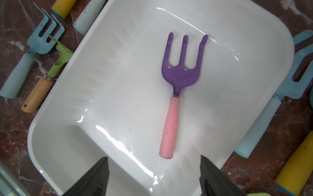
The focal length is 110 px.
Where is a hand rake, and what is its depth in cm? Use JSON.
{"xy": [171, 122], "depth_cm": 19.1}
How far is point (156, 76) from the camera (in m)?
0.218
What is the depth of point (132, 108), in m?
0.223
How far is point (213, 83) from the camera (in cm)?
20.4
